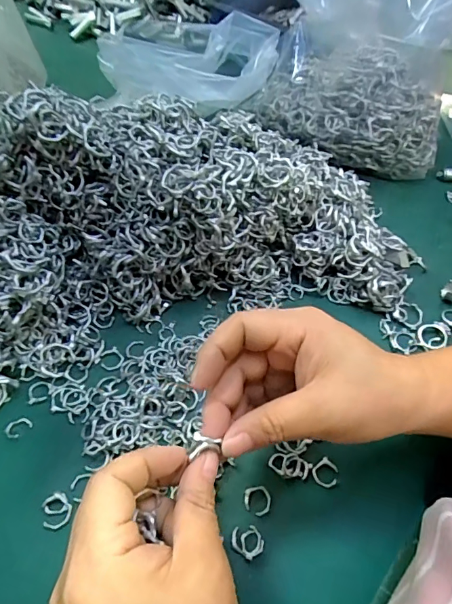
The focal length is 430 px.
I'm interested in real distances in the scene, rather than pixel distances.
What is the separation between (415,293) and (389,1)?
0.253 metres

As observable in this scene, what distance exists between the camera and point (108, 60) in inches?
16.33

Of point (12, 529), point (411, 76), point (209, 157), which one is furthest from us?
point (411, 76)

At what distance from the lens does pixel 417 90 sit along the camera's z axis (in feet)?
1.486

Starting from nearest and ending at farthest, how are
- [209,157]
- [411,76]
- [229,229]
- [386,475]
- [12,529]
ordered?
[12,529] → [386,475] → [229,229] → [209,157] → [411,76]

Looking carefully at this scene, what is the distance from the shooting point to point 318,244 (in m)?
0.381

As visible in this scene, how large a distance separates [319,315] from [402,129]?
1.004 feet

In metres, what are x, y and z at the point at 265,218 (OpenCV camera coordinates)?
(0.032, -0.066, 0.345)

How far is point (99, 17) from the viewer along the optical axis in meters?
0.654

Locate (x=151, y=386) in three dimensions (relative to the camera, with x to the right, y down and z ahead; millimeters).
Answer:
(-54, 62, 319)

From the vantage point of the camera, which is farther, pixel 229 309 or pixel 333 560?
pixel 229 309

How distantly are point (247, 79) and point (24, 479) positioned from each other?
0.383m

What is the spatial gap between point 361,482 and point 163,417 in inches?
5.57

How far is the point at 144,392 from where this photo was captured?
316 mm

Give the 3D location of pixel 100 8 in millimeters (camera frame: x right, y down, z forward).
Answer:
(-190, -445, 659)

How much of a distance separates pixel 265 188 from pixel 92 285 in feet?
0.531

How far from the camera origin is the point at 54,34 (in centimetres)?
64.8

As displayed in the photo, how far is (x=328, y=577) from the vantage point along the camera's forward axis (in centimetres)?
26.1

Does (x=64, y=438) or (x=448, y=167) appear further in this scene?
(x=448, y=167)

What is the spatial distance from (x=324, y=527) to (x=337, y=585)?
0.102 feet

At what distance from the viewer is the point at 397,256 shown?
1.288ft

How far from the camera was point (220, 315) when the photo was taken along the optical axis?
371mm
